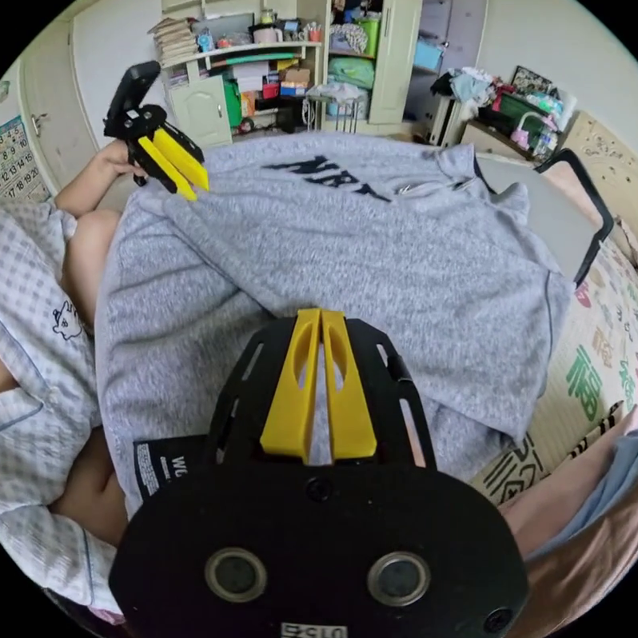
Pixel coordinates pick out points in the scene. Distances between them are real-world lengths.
- spatial distance pixel (238, 204) to pixel (468, 261): 296 mm
- nearer of pixel (456, 204) and pixel (476, 348): pixel (476, 348)
- front-most of pixel (315, 152), pixel (275, 404): pixel (275, 404)
